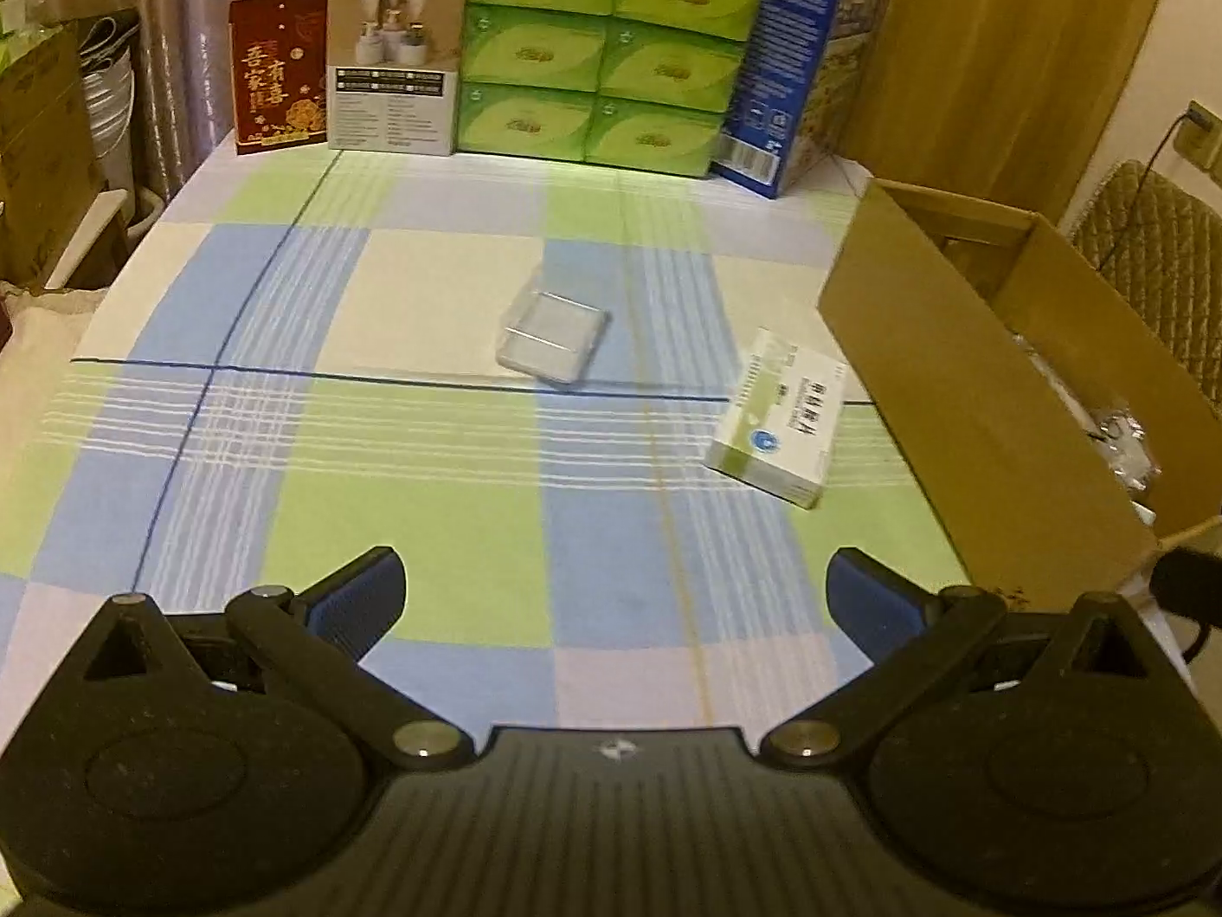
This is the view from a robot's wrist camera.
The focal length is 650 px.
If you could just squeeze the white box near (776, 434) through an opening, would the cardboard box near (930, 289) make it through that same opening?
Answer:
no
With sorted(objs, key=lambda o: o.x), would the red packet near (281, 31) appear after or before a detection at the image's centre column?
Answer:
before
